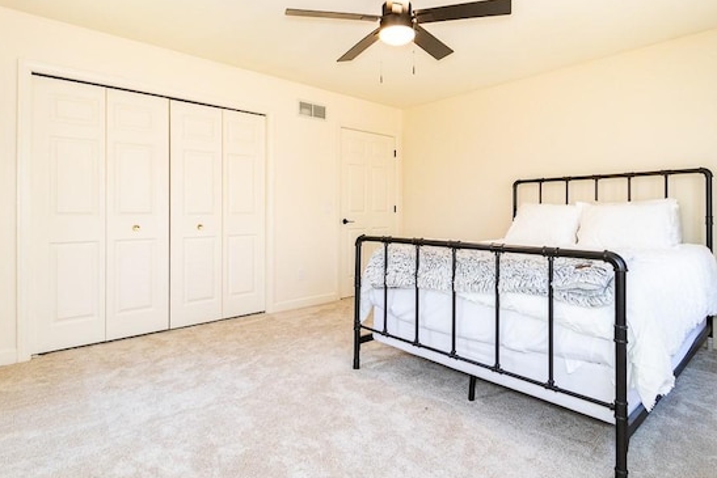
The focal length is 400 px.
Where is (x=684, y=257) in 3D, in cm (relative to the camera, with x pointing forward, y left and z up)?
(225, -194, -11)

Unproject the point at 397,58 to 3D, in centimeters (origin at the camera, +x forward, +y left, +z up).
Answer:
(348, -36, 162)

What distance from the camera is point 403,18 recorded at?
2.01 metres

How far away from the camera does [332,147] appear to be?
15.0ft

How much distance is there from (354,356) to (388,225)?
277 cm

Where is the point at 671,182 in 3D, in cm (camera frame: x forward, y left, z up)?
(303, -252, 45)

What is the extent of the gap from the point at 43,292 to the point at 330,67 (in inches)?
115

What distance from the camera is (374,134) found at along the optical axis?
4.98 metres

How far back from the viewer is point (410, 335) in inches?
95.6

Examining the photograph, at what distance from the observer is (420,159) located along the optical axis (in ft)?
16.6

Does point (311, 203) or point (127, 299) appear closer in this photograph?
point (127, 299)

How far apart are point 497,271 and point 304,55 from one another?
8.70 ft

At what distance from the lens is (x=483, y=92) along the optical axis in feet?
14.1

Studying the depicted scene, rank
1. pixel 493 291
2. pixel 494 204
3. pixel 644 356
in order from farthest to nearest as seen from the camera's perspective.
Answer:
pixel 494 204 > pixel 493 291 > pixel 644 356

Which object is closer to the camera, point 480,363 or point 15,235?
point 480,363

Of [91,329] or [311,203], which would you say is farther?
[311,203]

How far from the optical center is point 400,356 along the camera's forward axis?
286cm

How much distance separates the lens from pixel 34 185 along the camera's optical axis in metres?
2.97

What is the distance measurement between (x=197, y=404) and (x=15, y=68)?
2609 millimetres

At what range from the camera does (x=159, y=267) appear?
357 centimetres

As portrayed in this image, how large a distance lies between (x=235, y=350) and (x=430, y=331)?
157cm

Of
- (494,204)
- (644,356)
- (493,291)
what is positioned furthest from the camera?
(494,204)

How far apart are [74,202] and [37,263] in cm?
50
